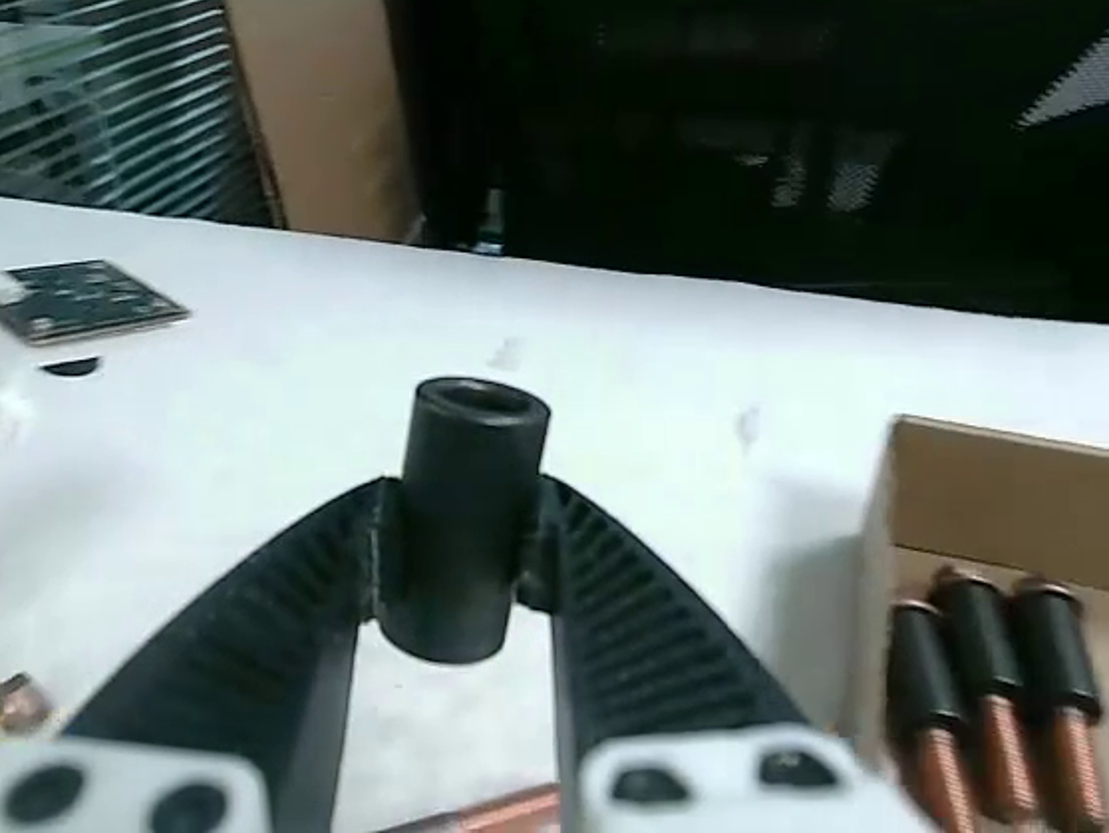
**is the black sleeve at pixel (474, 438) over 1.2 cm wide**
Yes.

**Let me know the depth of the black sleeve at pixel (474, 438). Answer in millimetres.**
About 122 mm.

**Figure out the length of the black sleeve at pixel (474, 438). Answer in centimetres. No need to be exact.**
About 4 cm.

